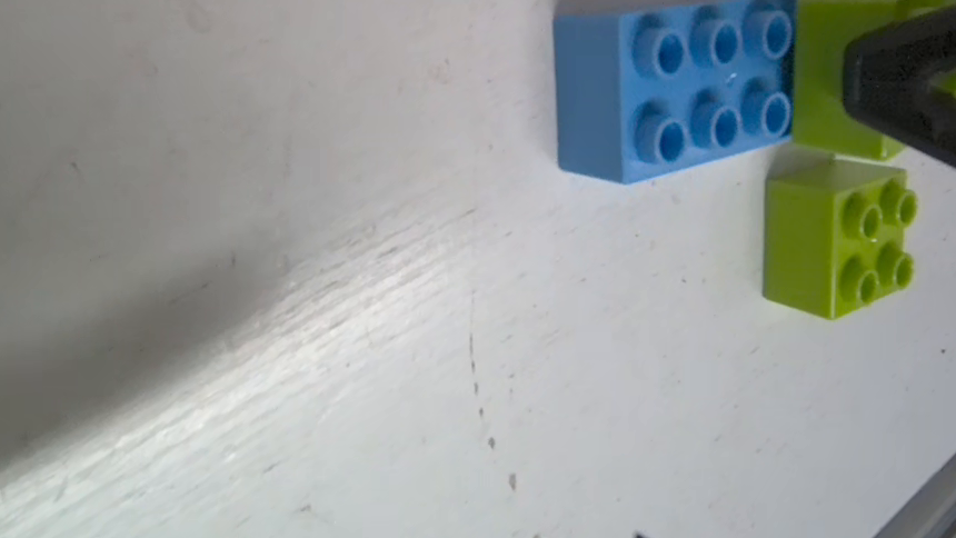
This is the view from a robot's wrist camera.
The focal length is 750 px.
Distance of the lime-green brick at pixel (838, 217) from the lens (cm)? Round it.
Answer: Its depth is about 19 centimeters.
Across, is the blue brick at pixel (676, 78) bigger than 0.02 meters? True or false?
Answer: true
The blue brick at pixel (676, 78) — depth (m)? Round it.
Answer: Around 0.15 meters.
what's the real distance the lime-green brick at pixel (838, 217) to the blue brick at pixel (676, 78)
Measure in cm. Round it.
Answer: Approximately 7 centimeters.
